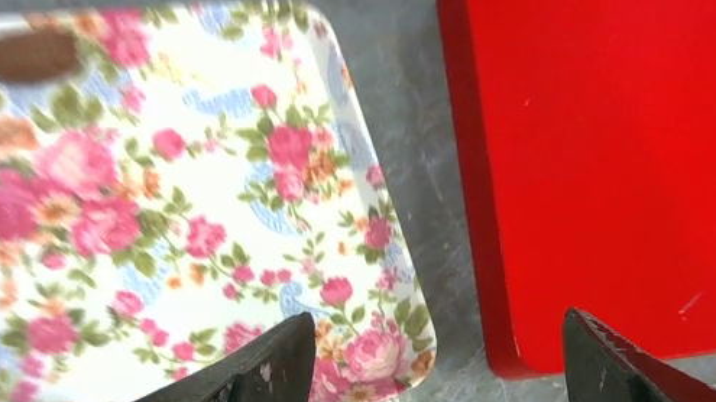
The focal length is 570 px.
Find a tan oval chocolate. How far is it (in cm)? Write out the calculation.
Location: (38, 55)
Edges: (24, 32), (34, 82)
Span in the image = sqrt((34 - 24)^2 + (82 - 32)^2) = 51 px
Actual span ≈ 2.3 cm
Depth = focal length * actual span / span in the image = 570 * 2.3 / 51 = 25.7 cm
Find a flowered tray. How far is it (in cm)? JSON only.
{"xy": [180, 195], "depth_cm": 26.6}
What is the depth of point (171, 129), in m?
0.273
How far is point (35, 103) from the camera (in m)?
0.255
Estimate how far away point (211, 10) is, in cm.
28.7
